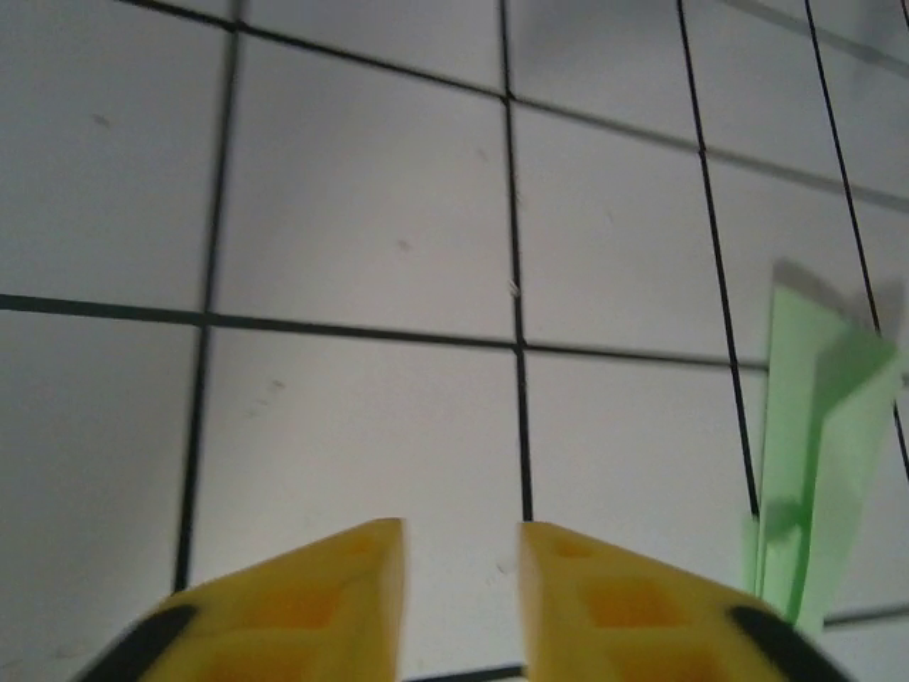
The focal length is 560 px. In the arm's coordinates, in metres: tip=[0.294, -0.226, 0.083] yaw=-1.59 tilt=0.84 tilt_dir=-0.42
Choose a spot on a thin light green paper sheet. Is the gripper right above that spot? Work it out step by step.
Thin light green paper sheet: pixel (834, 380)
Spot straight below the gripper: (354, 534)
Gap right in the picture ≈ 0.215 m
Gap up in the picture ≈ 0.063 m
Picture right, in the arm's axes = (cos(yaw), sin(yaw)) = (cos(-1.59), sin(-1.59)) = (-0.019, -1.000)
Picture up, in the arm's axes = (-sin(yaw), cos(yaw)) = (1.000, -0.019)
Move = gap right * picture right + gap up * picture up = 0.215 * (-0.019, -1.000) + 0.063 * (1.000, -0.019) = (0.059, -0.216) m
Goal = tip + move = (0.294, -0.226) + (0.059, -0.216) = (0.353, -0.442) m
Distance to move = sqrt(0.059^2 + (-0.216)^2) = 0.224 m
Lined up (within 0.02 m)? 0.224 >= 0.02, so no
